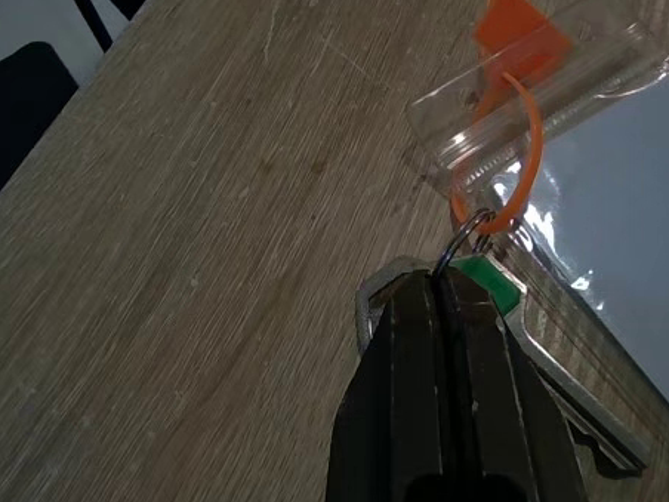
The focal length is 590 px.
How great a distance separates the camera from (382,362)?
80mm

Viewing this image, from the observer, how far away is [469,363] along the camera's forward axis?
7.7 cm

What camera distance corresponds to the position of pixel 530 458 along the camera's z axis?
0.066 meters

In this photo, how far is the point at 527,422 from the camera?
0.232ft

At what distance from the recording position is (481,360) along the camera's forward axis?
0.077 meters

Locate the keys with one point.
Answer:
[486, 282]
